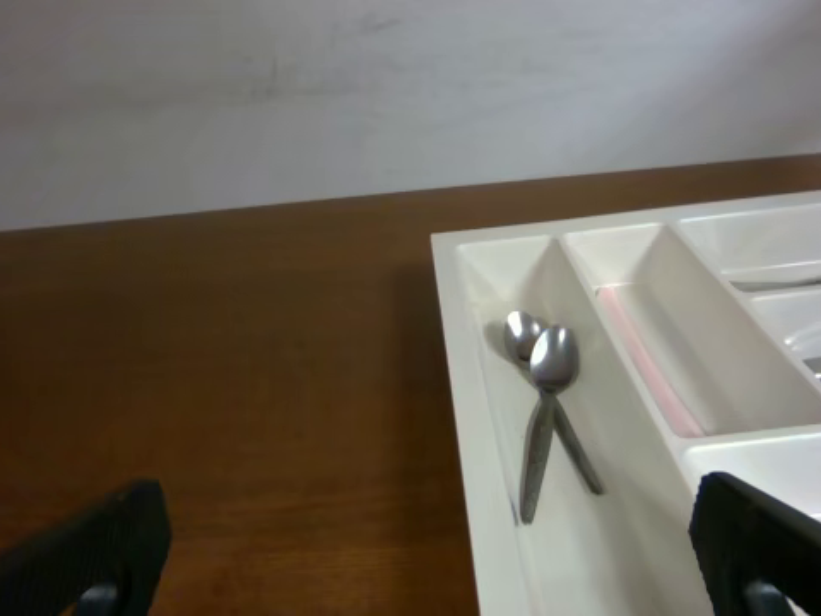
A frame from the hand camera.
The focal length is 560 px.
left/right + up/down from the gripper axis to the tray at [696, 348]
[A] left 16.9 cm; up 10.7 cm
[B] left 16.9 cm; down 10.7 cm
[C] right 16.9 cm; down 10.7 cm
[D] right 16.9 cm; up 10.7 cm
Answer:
[C]
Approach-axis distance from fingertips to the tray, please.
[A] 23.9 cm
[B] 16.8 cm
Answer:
[A]
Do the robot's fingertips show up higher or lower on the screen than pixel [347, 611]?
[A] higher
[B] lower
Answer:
[A]
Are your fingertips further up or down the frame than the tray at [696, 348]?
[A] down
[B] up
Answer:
[A]
